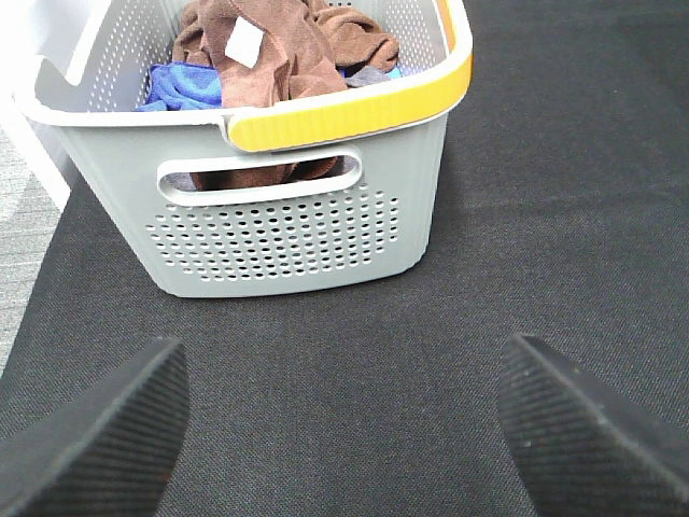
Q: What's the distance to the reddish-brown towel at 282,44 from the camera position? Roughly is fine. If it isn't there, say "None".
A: about 47 cm
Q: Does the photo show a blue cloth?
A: yes
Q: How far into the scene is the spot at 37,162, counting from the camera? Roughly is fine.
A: about 59 cm
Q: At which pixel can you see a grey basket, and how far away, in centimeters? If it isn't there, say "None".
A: 292,231, 36 cm
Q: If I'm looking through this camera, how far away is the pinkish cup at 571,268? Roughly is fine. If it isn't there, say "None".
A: None
